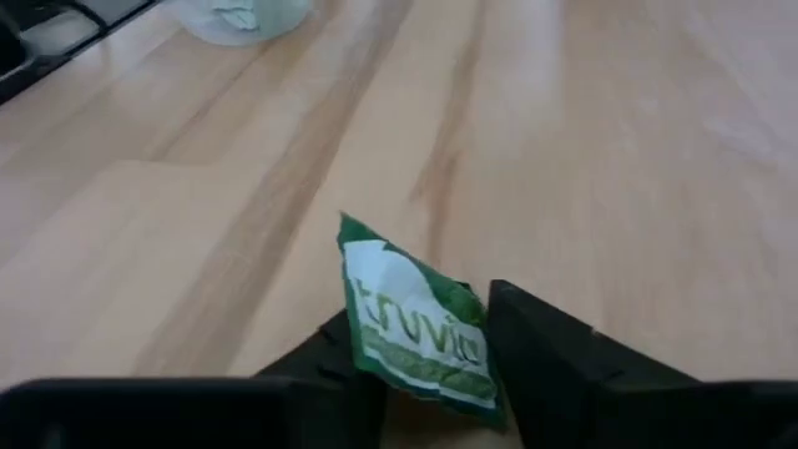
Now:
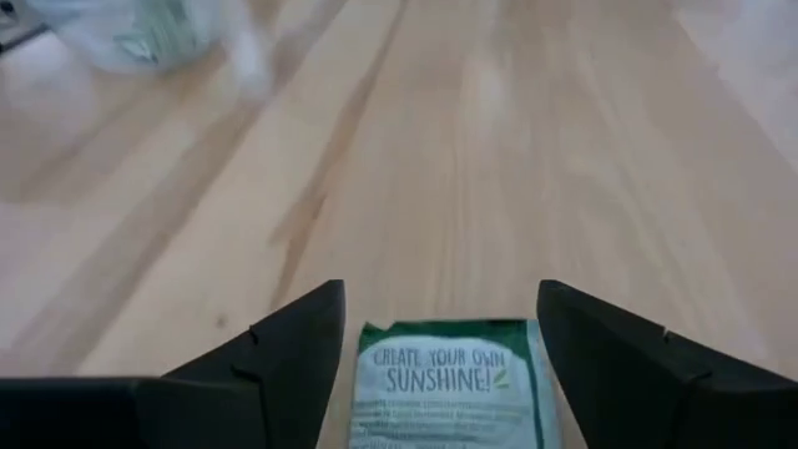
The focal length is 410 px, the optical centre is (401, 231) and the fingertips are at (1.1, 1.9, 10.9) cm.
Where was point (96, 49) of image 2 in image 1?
[199, 21]
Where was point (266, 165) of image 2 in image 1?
[388, 127]
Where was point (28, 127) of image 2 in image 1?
[141, 100]
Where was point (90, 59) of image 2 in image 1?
[192, 31]
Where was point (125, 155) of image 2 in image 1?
[240, 121]
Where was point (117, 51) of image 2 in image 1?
[219, 23]
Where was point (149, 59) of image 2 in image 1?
[250, 29]
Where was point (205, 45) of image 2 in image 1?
[303, 14]
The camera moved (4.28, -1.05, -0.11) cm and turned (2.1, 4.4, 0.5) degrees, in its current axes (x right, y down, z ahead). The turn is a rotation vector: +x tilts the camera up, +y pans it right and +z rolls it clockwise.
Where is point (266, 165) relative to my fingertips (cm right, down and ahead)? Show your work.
Match in image 1: (388, 127)
Lens distortion: small
Corrected for the turn = (388, 127) rotated by (-2.1, -4.4, -0.5) degrees = (356, 143)
Shift in x = 356 - 266 = 90 px
Pixels from centre = 356 - 401 = -45 px
Depth = (focal length * move right - pixels from centre * move ahead) / shift = (410 * 4.28 - (-45) * (-0.11)) / 90 = (1754.8 - 4.95) / 90 = 1749.85 / 90 = 19.4 cm
Right of the camera = (x - centre x) * depth / focal length = (266 - 401) * 19.4 / 410 = -6.4 cm
Down from the camera = (y - centre y) * depth / focal length = (165 - 231) * 19.4 / 410 = -3.1 cm
From the fingertips = (right, down, depth) - fingertips = (-6.4, -3.1, 19.4) - (1.1, 1.9, 10.9) = (-7.5, -5.0, 8.5) cm
Between the fingers? no
